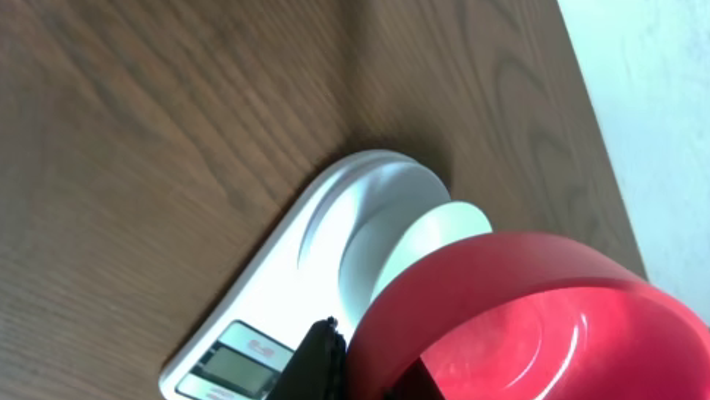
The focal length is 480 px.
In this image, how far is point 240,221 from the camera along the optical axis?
299 millimetres

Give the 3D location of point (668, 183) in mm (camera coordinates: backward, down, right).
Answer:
(-604, -21, 405)

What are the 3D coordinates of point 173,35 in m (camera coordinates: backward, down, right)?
(-0.244, -0.085, -0.094)

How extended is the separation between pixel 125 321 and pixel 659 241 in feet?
2.512

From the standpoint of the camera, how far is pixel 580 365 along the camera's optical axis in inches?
4.19

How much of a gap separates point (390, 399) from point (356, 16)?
28.8cm

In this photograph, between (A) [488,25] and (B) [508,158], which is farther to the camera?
(B) [508,158]

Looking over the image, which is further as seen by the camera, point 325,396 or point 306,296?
point 306,296

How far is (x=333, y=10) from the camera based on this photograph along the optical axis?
0.300 meters

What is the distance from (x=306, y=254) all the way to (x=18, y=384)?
0.162 metres

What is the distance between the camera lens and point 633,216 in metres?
0.720

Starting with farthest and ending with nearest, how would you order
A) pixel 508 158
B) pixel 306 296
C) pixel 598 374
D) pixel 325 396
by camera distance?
pixel 508 158 > pixel 306 296 > pixel 598 374 > pixel 325 396

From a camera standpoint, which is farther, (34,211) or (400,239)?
(400,239)

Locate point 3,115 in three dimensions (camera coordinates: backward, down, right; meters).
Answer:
(-0.209, -0.038, -0.155)

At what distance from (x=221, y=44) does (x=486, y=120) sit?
26.1 cm

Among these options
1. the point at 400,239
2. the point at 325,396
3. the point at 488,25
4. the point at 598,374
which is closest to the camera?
the point at 325,396

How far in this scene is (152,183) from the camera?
10.17 inches

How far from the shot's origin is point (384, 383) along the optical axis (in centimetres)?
7.1

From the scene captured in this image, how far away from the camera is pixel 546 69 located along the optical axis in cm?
47.6

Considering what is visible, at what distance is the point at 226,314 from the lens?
0.940 feet

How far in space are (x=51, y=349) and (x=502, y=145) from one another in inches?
15.37

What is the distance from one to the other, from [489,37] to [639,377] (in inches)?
14.26

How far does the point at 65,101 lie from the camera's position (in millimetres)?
222
